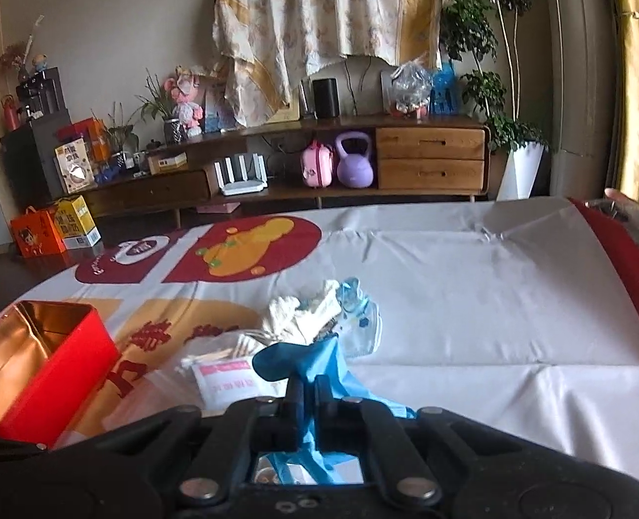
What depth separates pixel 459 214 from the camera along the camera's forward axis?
581 millimetres

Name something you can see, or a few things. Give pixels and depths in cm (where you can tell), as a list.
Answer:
- blue rubber glove [297,360]: 14.2 cm
- sideboard [416,156]: 157.0 cm
- open red box [31,369]

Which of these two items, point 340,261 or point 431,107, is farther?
point 431,107

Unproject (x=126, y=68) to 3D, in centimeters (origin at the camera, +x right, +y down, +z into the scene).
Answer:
(-115.6, -120.2, 181.4)

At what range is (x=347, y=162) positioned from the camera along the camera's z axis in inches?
65.59

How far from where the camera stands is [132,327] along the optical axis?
0.401m

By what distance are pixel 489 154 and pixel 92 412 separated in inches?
66.65

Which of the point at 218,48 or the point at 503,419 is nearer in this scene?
the point at 503,419

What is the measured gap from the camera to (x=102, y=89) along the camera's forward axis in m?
1.887

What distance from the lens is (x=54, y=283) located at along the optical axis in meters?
0.539

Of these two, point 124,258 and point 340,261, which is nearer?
point 340,261

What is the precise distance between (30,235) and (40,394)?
2.406 metres

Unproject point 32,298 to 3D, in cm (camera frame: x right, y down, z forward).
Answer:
(-50.8, 5.4, 50.5)

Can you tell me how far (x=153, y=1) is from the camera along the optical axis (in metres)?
1.589

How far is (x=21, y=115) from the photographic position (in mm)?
1785

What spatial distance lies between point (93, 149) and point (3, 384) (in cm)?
218.9

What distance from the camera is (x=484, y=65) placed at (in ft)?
4.825

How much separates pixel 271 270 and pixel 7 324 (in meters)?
0.378
